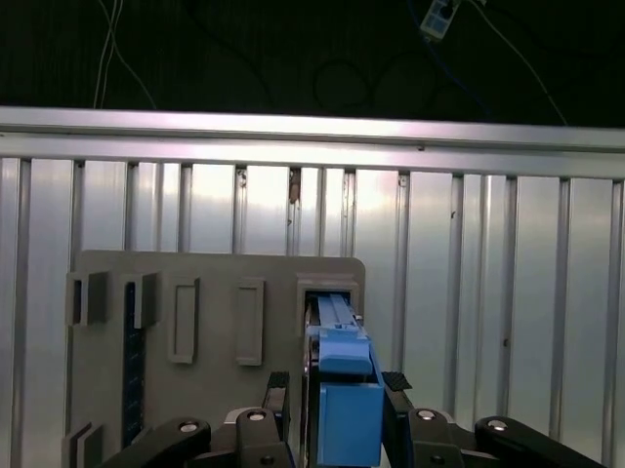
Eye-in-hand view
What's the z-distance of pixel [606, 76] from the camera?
112.7 centimetres
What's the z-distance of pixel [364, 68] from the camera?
111.6 centimetres
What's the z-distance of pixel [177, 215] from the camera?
28.5 centimetres
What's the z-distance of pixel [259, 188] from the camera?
28.5 centimetres
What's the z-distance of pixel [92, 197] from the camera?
28.4 centimetres
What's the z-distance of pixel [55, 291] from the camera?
28.4 centimetres
